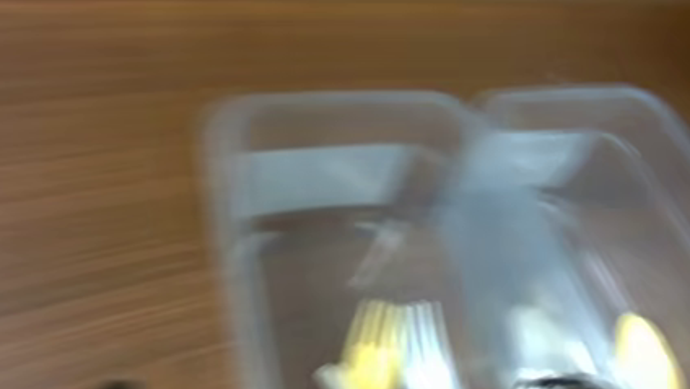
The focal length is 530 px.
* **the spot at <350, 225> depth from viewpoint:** 0.337 m.
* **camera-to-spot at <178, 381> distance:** 0.261 m.
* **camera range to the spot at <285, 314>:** 0.293 m.
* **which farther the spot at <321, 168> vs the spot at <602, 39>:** The spot at <602, 39>.
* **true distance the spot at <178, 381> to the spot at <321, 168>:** 0.133 m.
